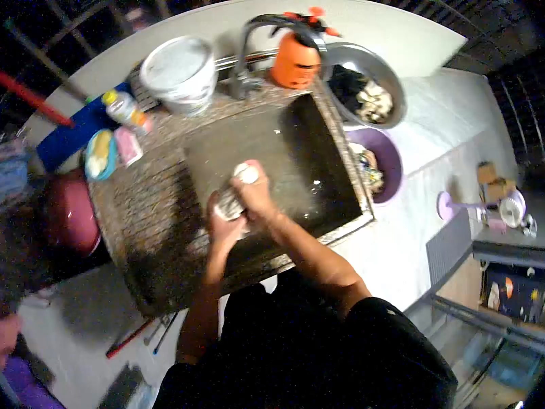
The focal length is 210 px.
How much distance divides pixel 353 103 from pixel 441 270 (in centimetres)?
208.9

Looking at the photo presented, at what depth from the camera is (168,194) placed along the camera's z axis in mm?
603

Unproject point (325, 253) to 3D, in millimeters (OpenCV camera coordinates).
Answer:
(99, 93, 381)

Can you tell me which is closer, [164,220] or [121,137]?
[121,137]

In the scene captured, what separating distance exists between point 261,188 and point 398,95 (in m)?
0.814

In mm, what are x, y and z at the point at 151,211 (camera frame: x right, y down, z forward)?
(-381, 20, 584)

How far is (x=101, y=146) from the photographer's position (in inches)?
17.78

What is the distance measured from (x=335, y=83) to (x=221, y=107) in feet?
1.572

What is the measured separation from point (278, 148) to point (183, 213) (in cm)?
40.6

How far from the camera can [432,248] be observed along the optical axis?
1.620 m

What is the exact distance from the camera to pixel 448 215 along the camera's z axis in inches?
63.68

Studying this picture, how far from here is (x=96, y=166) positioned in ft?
1.472

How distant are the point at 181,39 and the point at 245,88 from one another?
0.232 meters

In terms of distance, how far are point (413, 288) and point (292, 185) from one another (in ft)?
5.777

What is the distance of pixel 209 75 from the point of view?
412 millimetres

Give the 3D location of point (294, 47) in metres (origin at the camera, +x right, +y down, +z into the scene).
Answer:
(0.057, -0.397, 0.419)

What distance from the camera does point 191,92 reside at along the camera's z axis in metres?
0.410

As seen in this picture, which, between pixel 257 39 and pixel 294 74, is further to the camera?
pixel 257 39

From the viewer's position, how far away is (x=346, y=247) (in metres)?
1.455

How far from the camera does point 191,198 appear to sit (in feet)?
2.000
